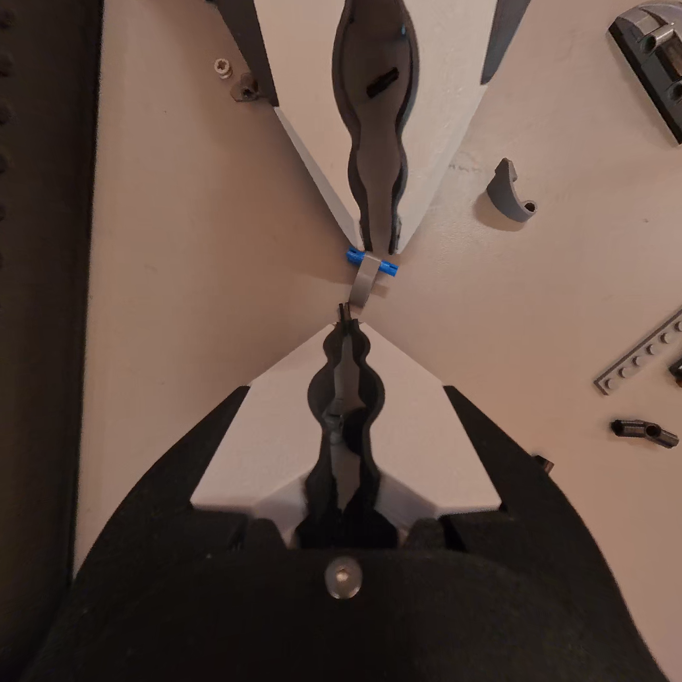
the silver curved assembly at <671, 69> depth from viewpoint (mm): 142
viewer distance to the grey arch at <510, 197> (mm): 143
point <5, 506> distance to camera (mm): 143
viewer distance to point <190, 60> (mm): 170
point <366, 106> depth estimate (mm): 163
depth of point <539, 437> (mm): 148
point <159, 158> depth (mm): 168
